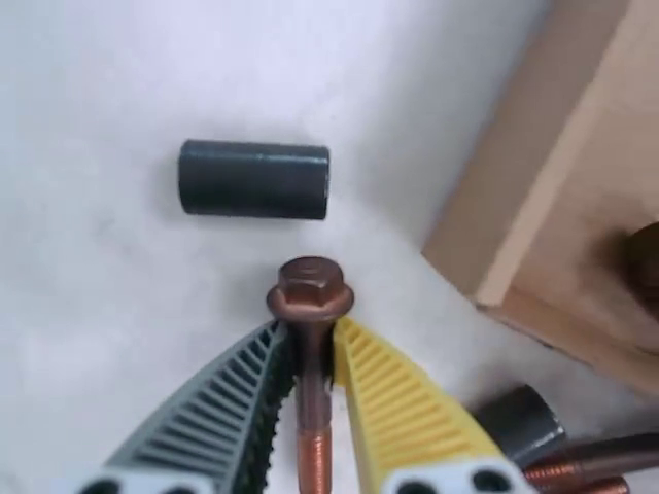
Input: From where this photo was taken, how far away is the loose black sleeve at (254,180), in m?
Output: The camera is 0.108 m from the loose black sleeve at (254,180).
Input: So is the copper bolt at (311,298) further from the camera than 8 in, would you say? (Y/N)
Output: N
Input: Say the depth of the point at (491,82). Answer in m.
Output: Depth: 0.124 m.
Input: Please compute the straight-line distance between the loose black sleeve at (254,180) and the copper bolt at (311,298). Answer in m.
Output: Roughly 0.031 m.
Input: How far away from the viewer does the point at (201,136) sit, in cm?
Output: Roughly 12.3 cm.
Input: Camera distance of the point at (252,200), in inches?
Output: The depth is 4.3 in.
